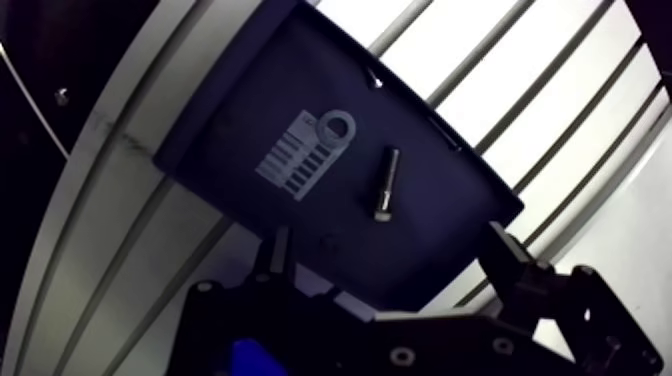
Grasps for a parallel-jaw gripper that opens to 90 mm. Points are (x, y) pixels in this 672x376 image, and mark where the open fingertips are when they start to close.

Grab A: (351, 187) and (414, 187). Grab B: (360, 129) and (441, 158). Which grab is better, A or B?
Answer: A

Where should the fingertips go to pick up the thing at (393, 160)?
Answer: [[363, 176], [408, 183]]

